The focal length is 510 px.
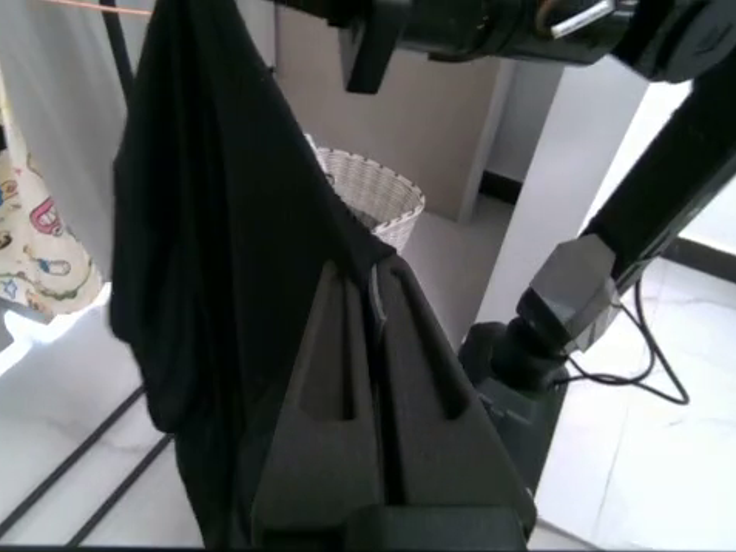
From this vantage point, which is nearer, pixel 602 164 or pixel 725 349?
pixel 602 164

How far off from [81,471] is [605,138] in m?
1.184

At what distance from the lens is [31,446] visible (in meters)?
1.002

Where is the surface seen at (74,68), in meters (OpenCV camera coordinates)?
(-0.590, -0.419, 0.945)

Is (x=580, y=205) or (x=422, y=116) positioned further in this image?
(x=422, y=116)

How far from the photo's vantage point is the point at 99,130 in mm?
1048

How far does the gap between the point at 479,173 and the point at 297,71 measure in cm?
71.7

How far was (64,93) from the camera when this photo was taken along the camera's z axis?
3.110 feet

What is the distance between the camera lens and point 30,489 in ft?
3.105

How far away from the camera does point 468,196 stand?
170.0 centimetres

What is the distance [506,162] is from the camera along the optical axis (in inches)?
67.90

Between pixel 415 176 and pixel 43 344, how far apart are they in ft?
4.073

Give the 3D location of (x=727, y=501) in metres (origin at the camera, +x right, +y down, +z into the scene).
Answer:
(0.804, 0.509, 1.189)

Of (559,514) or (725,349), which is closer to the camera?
(559,514)

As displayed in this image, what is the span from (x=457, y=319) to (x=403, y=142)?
2.090ft

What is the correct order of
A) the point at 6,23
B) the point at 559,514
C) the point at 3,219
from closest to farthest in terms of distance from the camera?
the point at 3,219 → the point at 6,23 → the point at 559,514

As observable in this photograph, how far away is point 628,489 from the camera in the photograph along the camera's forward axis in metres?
1.168

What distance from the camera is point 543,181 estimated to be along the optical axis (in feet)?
2.982

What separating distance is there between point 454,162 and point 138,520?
4.379ft

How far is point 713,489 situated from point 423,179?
3.770ft

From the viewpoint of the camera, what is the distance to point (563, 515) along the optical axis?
1.112 metres

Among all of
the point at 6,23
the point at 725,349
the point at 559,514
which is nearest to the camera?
the point at 6,23

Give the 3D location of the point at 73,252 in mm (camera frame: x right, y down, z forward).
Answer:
(-354, -28, 565)
